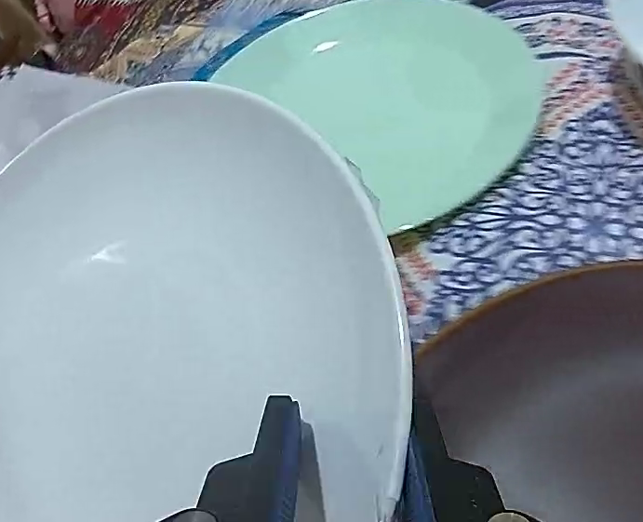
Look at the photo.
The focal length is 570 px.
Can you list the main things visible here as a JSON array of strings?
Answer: ["white plate", "mint-green plate", "brown dish", "patterned cloth", "black gripper fingers"]
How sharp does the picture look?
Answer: A bit soft and grainy
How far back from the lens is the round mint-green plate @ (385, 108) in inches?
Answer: 11.2 in.
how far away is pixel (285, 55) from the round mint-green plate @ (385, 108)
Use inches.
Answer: Roughly 3.2 in.
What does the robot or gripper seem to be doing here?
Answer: It seems to be gripping the edge of a white dish, perhaps to pick it up or move it.
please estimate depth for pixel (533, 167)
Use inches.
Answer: It's about 8.8 in away.
